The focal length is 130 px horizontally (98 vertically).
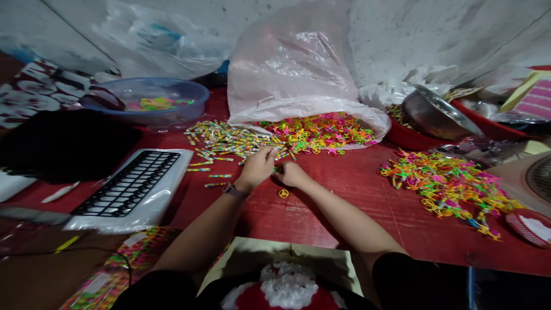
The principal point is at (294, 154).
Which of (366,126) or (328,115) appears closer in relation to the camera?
(328,115)

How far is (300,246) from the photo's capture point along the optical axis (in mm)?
429

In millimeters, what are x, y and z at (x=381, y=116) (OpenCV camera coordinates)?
(352, -203, 548)

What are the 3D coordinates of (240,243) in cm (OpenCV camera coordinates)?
(-16.5, 35.2, 40.5)

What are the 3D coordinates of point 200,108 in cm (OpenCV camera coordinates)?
(-41.2, -26.4, 58.1)

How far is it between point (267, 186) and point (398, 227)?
1.327ft

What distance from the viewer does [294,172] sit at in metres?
0.36

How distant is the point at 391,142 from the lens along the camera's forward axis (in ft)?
2.23

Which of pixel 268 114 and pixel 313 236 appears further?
pixel 268 114

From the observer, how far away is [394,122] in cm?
57.3

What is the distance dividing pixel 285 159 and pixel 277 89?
306 millimetres

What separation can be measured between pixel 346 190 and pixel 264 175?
0.29 meters

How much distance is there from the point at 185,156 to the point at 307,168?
1.309 feet

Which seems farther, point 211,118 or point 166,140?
point 211,118

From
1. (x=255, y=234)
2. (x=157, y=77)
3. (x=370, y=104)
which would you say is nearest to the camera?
(x=255, y=234)

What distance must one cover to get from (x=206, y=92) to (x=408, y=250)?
980 millimetres

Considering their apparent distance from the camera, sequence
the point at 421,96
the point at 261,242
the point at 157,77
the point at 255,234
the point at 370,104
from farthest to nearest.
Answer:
the point at 370,104 → the point at 157,77 → the point at 421,96 → the point at 261,242 → the point at 255,234

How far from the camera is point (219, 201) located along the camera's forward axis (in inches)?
10.94

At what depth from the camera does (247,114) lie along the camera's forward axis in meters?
0.43

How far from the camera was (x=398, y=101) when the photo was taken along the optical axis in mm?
723

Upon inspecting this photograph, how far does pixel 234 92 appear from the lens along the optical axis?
559 millimetres

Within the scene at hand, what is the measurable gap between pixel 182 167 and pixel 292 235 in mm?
402

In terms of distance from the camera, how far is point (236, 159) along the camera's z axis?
18.40 inches
